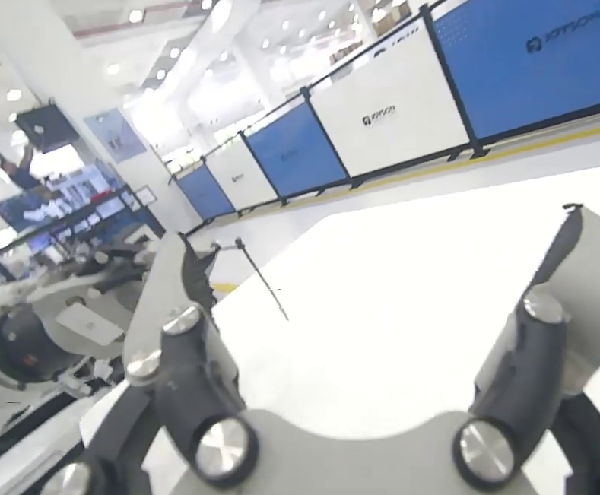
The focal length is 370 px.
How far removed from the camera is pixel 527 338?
0.064 meters

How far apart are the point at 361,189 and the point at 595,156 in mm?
1875

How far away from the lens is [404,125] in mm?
2596

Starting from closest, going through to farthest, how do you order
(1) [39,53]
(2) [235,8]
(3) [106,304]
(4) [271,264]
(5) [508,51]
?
(3) [106,304] < (4) [271,264] < (5) [508,51] < (1) [39,53] < (2) [235,8]

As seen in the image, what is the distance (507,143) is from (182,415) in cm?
266.8

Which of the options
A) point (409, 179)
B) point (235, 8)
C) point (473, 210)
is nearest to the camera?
point (473, 210)

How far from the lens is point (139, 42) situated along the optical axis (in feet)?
19.765

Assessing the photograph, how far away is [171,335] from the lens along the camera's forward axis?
89 millimetres

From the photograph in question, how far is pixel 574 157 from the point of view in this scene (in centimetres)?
152.1

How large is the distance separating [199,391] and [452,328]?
0.958 feet

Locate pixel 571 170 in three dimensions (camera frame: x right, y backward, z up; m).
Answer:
(1.371, -1.454, 0.383)

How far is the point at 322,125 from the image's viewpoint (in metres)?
3.184

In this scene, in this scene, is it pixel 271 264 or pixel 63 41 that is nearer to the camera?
pixel 271 264

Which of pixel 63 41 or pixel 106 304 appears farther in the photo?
pixel 63 41

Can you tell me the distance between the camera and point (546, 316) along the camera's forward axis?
65 millimetres

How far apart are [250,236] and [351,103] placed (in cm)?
174.3

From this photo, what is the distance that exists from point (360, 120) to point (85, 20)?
5.249 meters

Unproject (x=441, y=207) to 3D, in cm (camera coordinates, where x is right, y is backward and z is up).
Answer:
(24.5, -53.7, 6.8)

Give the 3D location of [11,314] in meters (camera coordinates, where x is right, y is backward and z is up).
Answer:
(-0.205, -0.301, -0.046)

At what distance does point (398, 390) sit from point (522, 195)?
328mm

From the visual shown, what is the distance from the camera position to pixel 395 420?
27.3 cm

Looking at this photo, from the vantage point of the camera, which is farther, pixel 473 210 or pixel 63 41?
pixel 63 41

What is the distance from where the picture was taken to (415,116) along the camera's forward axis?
2.483m
